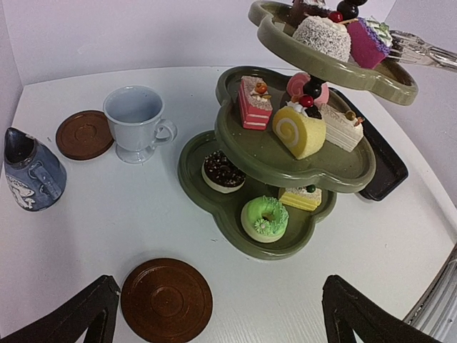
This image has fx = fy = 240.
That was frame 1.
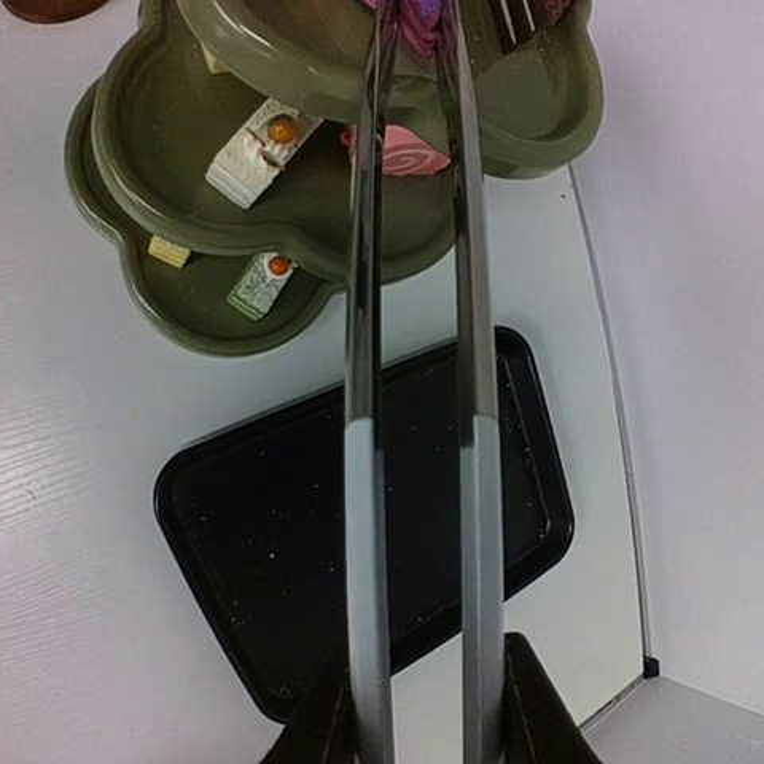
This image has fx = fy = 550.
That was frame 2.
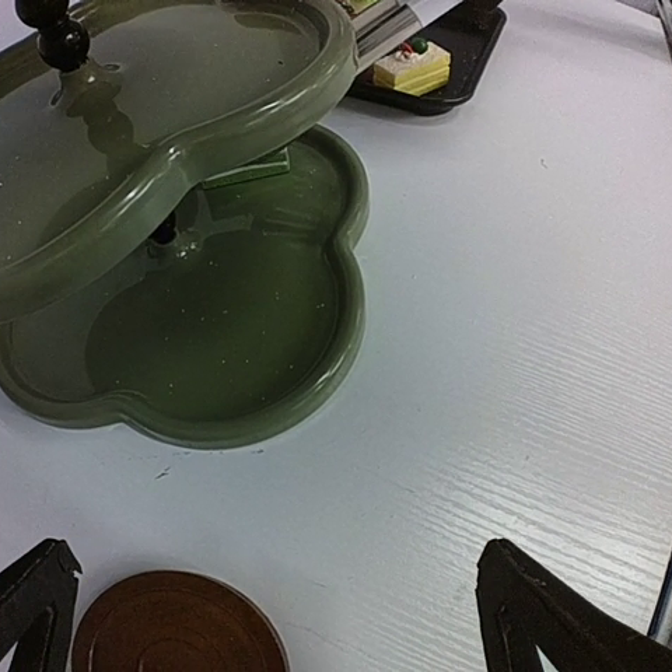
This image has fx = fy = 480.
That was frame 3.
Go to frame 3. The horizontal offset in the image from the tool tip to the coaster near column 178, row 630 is 4.7 centimetres left.
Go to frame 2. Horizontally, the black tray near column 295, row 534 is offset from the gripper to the left.
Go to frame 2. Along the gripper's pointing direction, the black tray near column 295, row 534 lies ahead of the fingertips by 24.7 centimetres.
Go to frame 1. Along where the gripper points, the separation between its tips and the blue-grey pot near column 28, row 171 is 14.7 centimetres.
